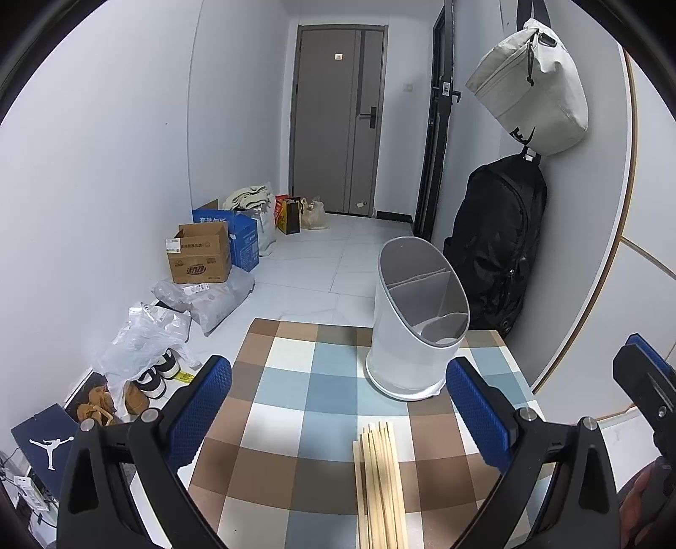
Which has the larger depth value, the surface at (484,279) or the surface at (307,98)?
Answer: the surface at (307,98)
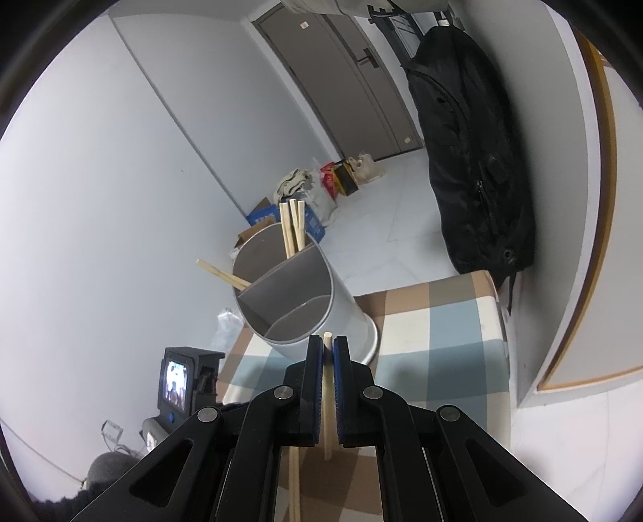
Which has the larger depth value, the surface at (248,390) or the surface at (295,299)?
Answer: the surface at (248,390)
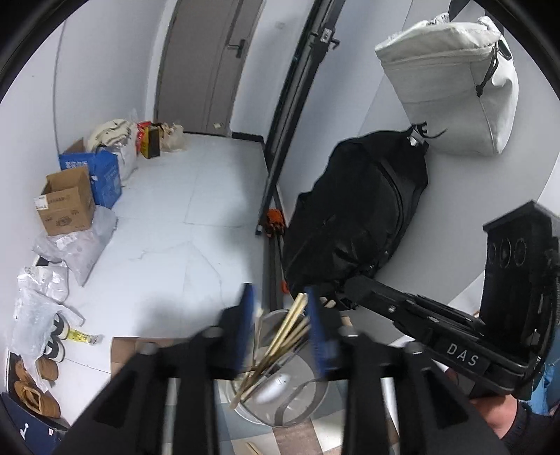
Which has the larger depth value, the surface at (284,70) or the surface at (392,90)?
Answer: the surface at (284,70)
